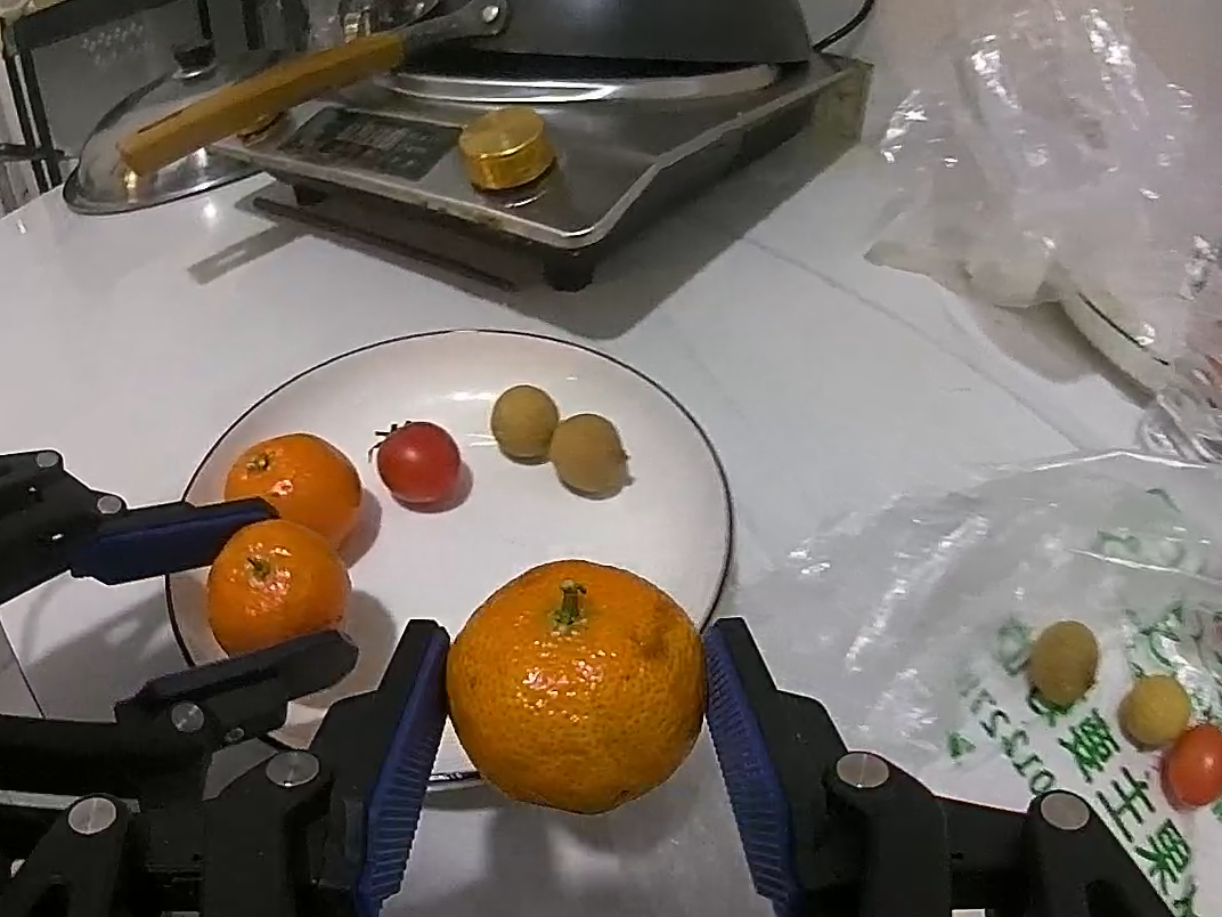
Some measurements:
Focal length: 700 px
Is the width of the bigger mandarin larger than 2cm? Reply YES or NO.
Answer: YES
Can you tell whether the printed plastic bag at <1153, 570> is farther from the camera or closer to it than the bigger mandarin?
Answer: farther
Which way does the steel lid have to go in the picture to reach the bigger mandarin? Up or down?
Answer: down
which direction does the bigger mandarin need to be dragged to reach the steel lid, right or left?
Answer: left
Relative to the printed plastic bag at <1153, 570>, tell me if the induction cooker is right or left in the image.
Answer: left
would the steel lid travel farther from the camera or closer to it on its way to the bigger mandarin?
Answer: closer
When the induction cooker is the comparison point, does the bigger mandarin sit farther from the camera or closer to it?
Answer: closer
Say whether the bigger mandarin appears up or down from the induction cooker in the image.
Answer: down
